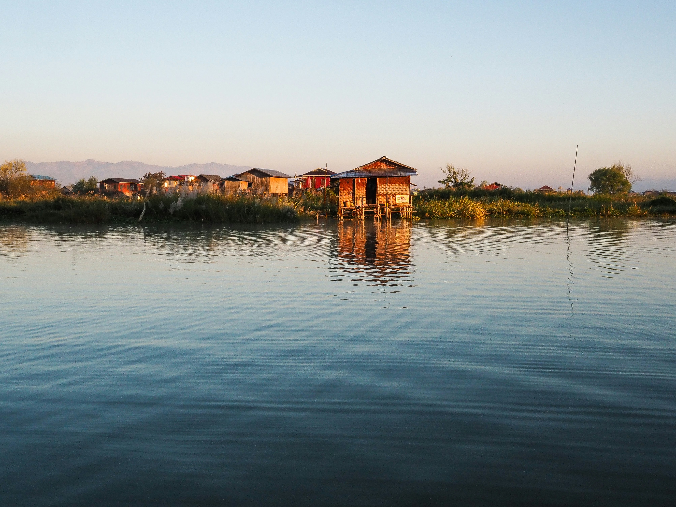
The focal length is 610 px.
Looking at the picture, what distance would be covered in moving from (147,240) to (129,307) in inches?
501

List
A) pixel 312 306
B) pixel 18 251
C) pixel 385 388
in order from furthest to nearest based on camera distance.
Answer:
pixel 18 251, pixel 312 306, pixel 385 388

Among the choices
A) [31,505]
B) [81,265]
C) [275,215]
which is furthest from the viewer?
[275,215]

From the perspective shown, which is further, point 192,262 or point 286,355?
point 192,262

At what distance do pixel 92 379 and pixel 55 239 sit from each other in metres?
17.5

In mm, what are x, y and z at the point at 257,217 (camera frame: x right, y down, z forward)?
(-4406, -1951, 33059)

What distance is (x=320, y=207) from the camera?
44138 mm

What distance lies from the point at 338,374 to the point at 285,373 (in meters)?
0.46

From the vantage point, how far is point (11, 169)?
71.0m

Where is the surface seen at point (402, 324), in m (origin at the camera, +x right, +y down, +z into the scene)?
(0.78, 0.86, 7.34)

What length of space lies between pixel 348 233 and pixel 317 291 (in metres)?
16.5

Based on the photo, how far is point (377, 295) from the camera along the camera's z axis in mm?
9588

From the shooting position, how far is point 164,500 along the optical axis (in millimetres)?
3071

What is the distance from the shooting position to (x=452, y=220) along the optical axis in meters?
42.8

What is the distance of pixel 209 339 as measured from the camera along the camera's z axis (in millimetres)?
6480

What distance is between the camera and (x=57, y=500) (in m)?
3.06

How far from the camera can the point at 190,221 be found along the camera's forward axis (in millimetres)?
32100

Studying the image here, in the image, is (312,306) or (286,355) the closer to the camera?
(286,355)

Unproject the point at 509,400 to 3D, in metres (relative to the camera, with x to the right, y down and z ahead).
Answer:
(1.29, 1.11, 4.61)

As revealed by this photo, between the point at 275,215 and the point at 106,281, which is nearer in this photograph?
the point at 106,281

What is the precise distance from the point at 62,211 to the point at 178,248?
691 inches

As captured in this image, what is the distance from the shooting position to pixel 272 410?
433 centimetres

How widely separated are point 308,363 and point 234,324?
197 cm
